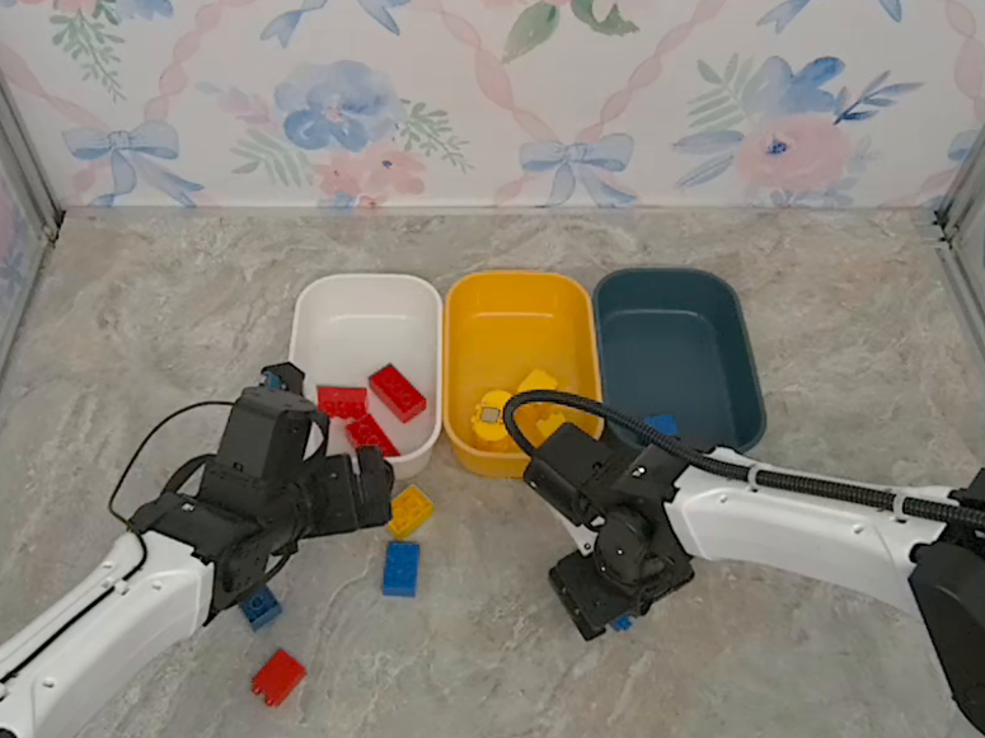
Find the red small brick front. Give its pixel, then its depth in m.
(280, 675), 0.863 m
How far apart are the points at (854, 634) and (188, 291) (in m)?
0.81
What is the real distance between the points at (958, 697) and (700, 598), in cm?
41.3
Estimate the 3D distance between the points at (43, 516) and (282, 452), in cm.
41.1
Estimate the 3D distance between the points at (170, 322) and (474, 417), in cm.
38.9
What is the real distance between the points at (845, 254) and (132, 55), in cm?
89.7
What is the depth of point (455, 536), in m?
0.95
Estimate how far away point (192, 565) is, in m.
0.59
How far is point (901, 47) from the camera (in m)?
1.08
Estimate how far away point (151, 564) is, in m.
0.58
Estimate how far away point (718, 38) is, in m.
1.06
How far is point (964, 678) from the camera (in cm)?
49.5
